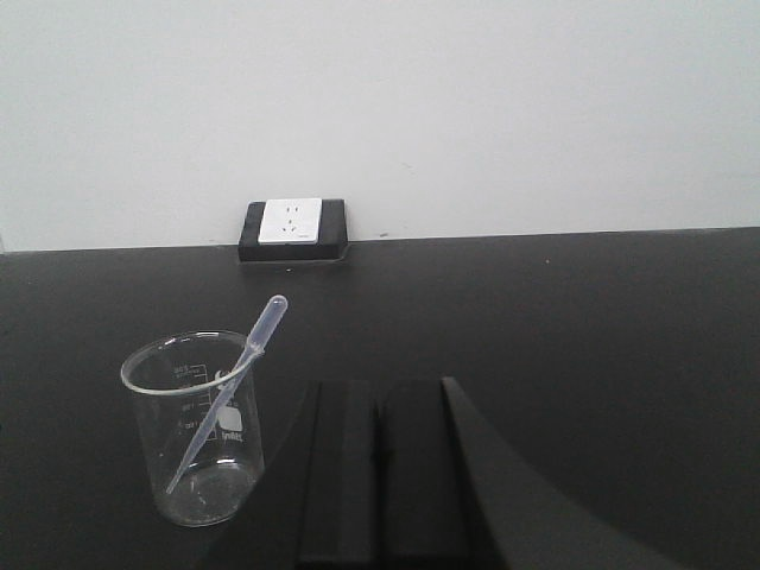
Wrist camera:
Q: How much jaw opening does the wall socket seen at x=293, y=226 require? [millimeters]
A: It's about 85 mm across.
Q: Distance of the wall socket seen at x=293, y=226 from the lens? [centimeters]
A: 84.2 cm.
